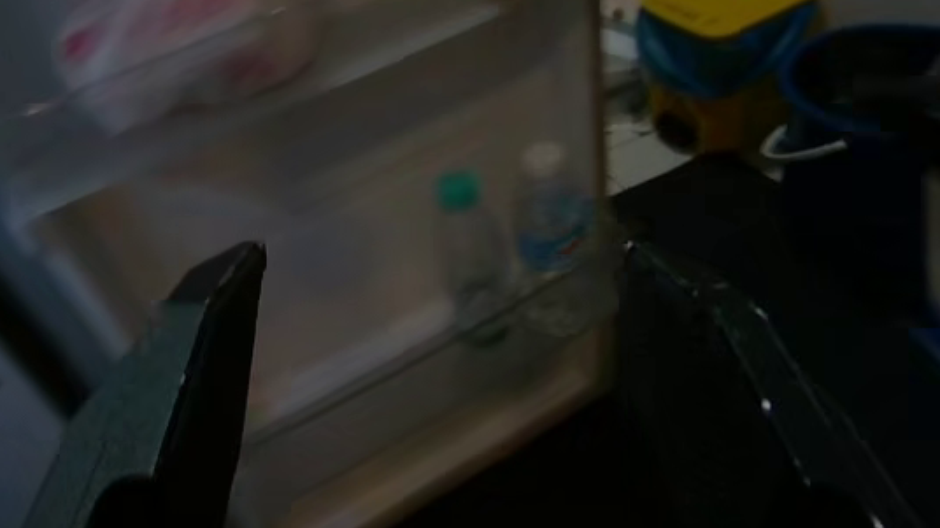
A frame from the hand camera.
Operator: how wide is the bottle at (470, 241), more than 2.8 cm? Return a boolean.
Robot: true
Operator: What's the spatial distance between the white cap at (546, 160) and the bottle at (470, 241), in cm? Leave out the unit.
Robot: 7.0
